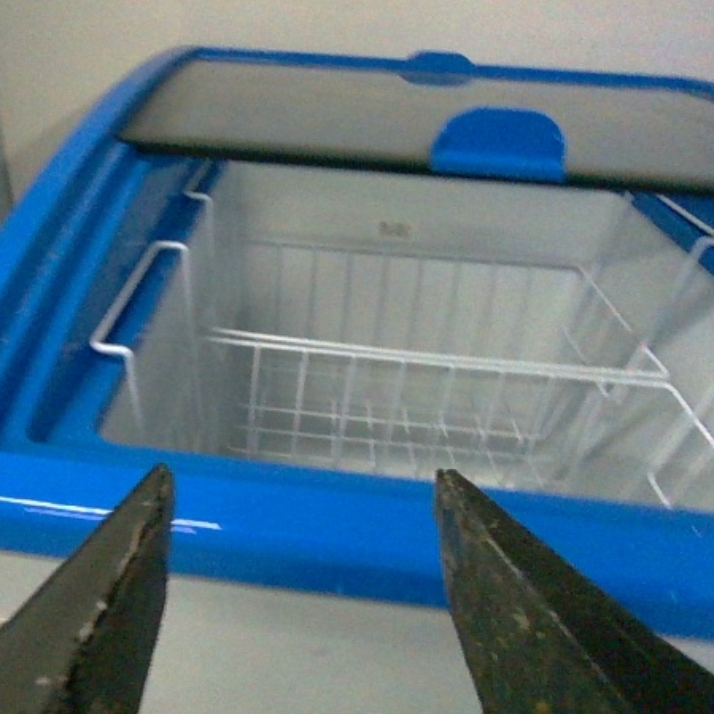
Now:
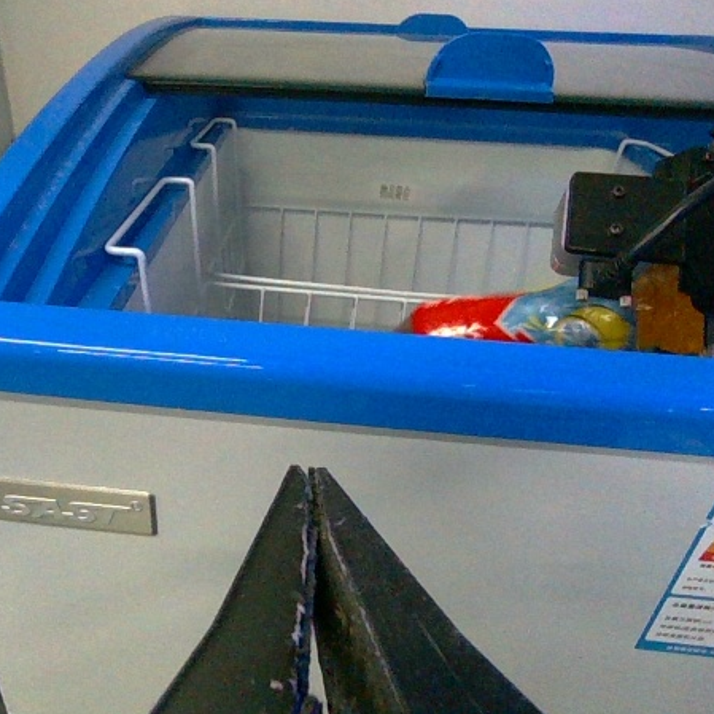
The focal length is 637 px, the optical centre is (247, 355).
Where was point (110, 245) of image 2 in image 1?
[97, 341]
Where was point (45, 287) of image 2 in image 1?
[26, 405]
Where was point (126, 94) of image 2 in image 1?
[117, 160]
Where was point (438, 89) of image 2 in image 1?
[442, 164]
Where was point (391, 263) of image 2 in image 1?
[390, 303]
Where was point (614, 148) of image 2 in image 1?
[622, 194]
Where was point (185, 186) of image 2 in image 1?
[177, 251]
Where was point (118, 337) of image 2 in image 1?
[98, 498]
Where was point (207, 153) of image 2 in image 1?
[202, 204]
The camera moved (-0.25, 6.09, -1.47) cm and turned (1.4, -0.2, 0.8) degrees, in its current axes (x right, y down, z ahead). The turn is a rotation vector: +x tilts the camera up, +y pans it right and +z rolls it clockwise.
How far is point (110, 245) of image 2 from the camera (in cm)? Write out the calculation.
Match in image 1: (97, 341)
Lens distortion: small
Corrected for the turn = (97, 341) rotated by (-1.4, 0.2, -0.8) degrees = (99, 359)
Shift in y = 359 - 245 = 114 px
Pixels from centre = 359 - 355 = 4 px
Depth = (focal length × move down - pixels from centre × move ahead) / shift = (637 × 6.09 - 4 × (-1.47)) / 114 = (3879.33 - (-5.88)) / 114 = 3885.21 / 114 = 34.1 cm
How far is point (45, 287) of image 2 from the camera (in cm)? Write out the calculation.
Match in image 1: (26, 405)
Lens distortion: small
Corrected for the turn = (26, 405) rotated by (-1.4, 0.2, -0.8) degrees = (29, 424)
Shift in y = 424 - 287 = 137 px
Pixels from centre = 424 - 355 = 69 px
Depth = (focal length × move down - pixels from centre × move ahead) / shift = (637 × 6.09 - 69 × (-1.47)) / 137 = (3879.33 - (-101.43)) / 137 = 3980.76 / 137 = 29.1 cm
